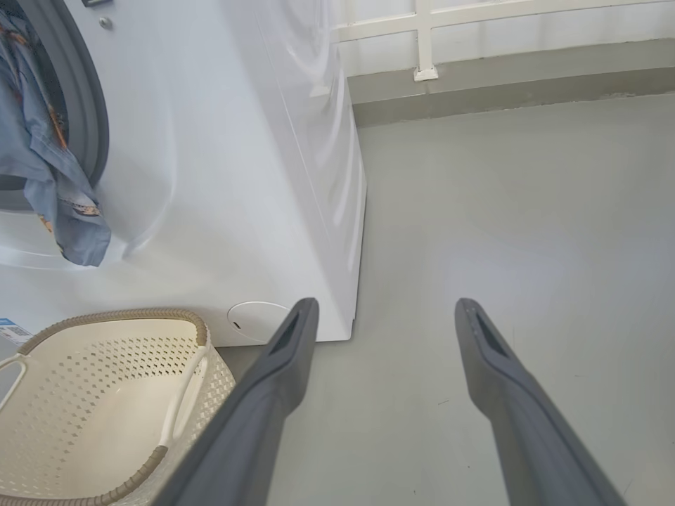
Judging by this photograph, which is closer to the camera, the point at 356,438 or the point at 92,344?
the point at 356,438

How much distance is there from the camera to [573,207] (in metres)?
0.560

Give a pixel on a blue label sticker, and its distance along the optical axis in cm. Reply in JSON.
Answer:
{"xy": [4, 326], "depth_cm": 54.0}

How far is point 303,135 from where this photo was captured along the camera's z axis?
343 mm

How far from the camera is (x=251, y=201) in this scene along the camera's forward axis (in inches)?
12.48

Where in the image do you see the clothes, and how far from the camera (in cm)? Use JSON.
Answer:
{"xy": [24, 155], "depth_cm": 31.1}

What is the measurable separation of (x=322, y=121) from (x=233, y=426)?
0.396 metres

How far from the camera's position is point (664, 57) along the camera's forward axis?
0.750 metres

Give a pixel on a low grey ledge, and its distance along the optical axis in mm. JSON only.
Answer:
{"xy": [559, 70], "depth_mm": 808}

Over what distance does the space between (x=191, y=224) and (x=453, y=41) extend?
36.91 inches

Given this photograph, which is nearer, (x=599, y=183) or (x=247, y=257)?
(x=247, y=257)

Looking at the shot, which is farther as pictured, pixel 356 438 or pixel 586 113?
pixel 586 113

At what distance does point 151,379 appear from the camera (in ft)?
1.780

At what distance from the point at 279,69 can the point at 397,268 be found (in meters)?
0.362

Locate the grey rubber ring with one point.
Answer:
[91,119]

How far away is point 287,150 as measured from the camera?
30.1 centimetres

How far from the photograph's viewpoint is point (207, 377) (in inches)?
15.37

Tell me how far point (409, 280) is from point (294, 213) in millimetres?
283

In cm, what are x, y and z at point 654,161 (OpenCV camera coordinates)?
(61.7, -17.8, 58.8)

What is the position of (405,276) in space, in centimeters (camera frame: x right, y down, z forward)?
(11.2, 3.9, 55.3)

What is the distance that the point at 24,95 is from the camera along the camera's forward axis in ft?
0.945
